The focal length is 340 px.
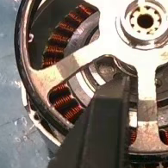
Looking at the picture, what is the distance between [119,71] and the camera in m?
0.11

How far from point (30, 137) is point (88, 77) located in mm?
48

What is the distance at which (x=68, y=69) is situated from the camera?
106 millimetres

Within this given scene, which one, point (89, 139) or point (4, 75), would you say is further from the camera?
point (4, 75)

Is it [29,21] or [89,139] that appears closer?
[89,139]

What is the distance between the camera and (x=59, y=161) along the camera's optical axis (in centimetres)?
7.0

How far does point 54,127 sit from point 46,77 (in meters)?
0.02

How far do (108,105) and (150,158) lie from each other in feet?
0.08

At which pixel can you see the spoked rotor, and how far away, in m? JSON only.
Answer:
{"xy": [143, 21], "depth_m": 0.105}

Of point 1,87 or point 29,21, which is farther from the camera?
point 1,87

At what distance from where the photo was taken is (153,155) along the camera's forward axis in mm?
96

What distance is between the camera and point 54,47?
0.13 meters

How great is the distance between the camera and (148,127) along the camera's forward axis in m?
0.10

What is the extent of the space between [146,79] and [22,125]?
7.2cm

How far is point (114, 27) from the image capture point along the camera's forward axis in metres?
0.10

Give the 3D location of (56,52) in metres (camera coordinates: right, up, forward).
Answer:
(-0.010, 0.012, 0.126)

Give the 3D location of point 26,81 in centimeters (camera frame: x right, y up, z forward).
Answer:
(-1.7, 0.1, 10.9)

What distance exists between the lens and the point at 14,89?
6.42 inches
